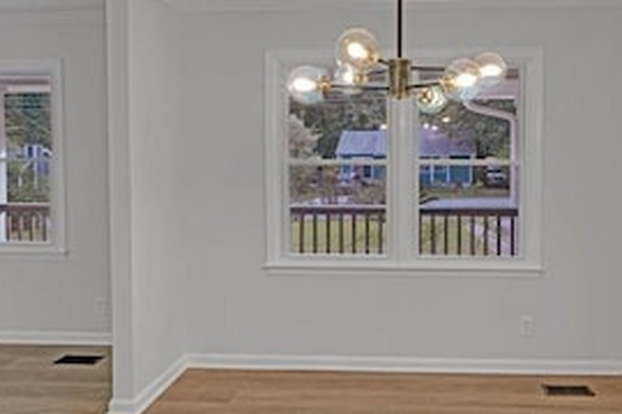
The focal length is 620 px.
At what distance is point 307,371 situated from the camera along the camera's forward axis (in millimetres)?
4442

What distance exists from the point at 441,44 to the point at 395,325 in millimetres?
1964

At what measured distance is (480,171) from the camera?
14.0 ft

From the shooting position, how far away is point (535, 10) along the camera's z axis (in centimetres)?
392

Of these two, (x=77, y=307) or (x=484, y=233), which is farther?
(x=77, y=307)

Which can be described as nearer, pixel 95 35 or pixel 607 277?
pixel 607 277

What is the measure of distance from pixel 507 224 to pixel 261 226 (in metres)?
1.73

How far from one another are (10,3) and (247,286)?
8.71 ft

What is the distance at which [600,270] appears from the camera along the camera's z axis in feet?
13.2

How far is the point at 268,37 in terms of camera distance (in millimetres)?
4300

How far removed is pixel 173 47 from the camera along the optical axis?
428 cm

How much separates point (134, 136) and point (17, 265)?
217cm

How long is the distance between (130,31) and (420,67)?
181cm

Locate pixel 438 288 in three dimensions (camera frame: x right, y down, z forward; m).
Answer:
(0.91, 0.56, 4.29)

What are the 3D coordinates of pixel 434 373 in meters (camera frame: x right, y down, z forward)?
(0.87, 1.13, 4.28)

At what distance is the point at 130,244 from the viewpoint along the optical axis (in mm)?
3797

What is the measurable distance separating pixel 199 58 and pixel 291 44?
647 mm

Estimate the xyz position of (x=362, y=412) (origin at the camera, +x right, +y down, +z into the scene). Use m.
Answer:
(0.33, 1.19, 3.73)

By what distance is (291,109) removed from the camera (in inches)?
176

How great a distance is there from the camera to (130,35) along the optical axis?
3.68 metres
